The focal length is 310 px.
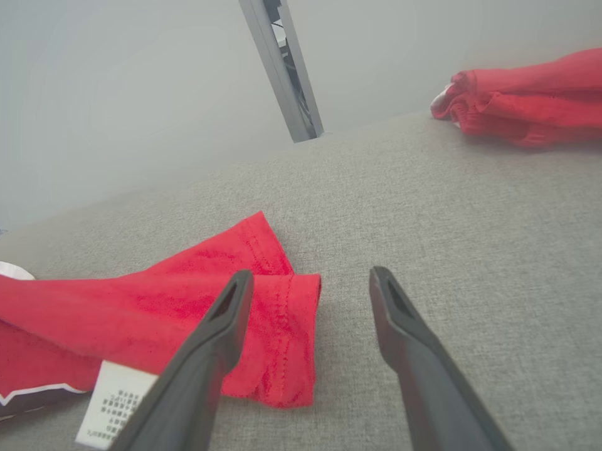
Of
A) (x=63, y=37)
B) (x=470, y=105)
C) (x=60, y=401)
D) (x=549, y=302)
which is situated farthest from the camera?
(x=63, y=37)

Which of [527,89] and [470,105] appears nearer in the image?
[527,89]

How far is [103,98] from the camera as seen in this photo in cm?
64.5

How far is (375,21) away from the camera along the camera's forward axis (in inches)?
20.67

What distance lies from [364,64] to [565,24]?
1.055 ft

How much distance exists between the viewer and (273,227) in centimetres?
23.5

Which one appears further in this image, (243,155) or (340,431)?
(243,155)

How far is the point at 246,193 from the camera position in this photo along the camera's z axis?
296 millimetres

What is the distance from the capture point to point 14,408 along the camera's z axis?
0.157m

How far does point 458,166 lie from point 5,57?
32.86 inches

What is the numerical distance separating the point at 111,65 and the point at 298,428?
2.334 feet

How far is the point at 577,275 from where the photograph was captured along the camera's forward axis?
137 mm

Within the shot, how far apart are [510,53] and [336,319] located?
602 mm

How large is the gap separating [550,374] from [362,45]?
0.570 meters

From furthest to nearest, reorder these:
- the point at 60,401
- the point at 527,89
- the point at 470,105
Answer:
1. the point at 470,105
2. the point at 527,89
3. the point at 60,401

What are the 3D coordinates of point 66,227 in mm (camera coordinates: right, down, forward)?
(-299, 3, 393)

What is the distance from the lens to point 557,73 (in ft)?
0.629

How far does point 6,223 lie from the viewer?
2.993 feet

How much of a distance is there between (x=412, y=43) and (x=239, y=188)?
1.413ft

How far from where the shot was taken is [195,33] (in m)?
0.559

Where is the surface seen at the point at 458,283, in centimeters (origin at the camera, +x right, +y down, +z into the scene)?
(7.8, 2.9, 15.2)

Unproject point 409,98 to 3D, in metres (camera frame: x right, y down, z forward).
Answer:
(0.201, -0.239, 0.597)

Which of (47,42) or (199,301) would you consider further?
(47,42)
